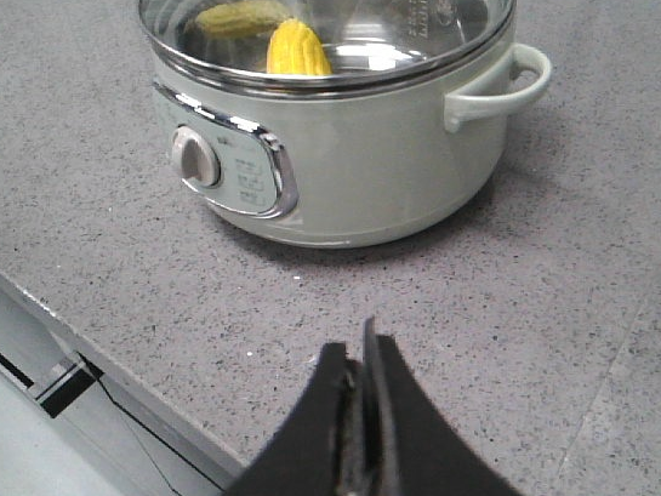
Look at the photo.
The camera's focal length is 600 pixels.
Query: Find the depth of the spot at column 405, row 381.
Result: The spot at column 405, row 381 sits 9.5 cm from the camera.
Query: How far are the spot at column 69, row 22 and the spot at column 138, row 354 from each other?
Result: The direct distance between the spot at column 69, row 22 and the spot at column 138, row 354 works out to 50.2 cm.
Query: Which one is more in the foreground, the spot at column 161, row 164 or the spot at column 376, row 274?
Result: When the spot at column 161, row 164 and the spot at column 376, row 274 are compared by distance to the camera, the closer is the spot at column 376, row 274.
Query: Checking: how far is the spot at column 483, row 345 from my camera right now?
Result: Relative to the camera, the spot at column 483, row 345 sits at a depth of 35.5 cm.
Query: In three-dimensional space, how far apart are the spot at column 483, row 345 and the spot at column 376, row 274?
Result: The direct distance between the spot at column 483, row 345 and the spot at column 376, row 274 works out to 8.4 cm.
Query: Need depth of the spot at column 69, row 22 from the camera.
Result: From the look of it, the spot at column 69, row 22 is 70.3 cm from the camera.
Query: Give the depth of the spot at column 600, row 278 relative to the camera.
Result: From where the picture was taken, the spot at column 600, row 278 is about 38.0 cm away.
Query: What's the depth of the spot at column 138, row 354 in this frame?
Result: The spot at column 138, row 354 is at a depth of 37.3 cm.
